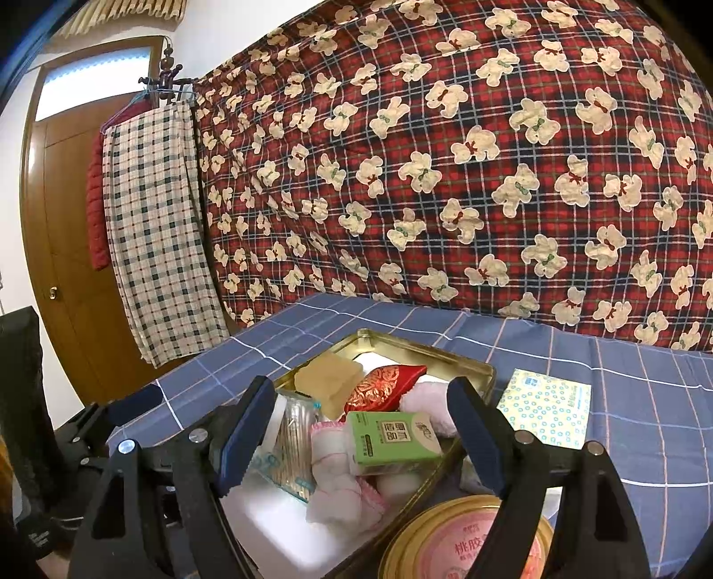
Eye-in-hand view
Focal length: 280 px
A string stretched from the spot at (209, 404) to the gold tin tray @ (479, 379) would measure 35.3 cm.
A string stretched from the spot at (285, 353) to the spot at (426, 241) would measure 30.6 cm.
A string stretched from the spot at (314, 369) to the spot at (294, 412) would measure 7.8 cm.
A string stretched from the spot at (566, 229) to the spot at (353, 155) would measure 39.0 cm.
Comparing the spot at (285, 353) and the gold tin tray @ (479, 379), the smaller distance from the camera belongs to the gold tin tray @ (479, 379).
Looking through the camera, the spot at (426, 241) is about 45.7 cm away.
